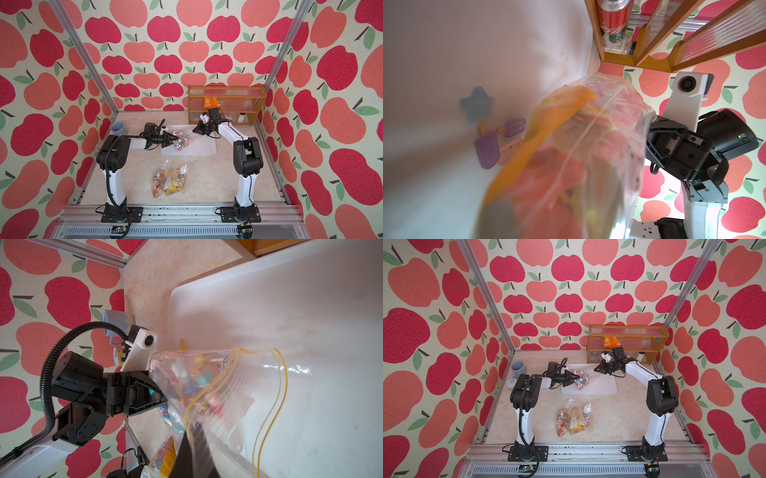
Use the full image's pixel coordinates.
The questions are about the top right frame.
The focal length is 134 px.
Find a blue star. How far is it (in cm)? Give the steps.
Position in the image: (477, 103)
Edge pixels: (469, 96), (487, 118)
Apparent size = √((487 − 469)² + (118 − 96)²) = 28 px
Real size ≈ 1.8 cm
Distance from the camera = focal length × real size ÷ apparent size = 134 × 1.8 ÷ 28 = 8.6 cm
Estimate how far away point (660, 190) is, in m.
0.72
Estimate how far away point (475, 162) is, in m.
0.09
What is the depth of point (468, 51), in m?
0.07
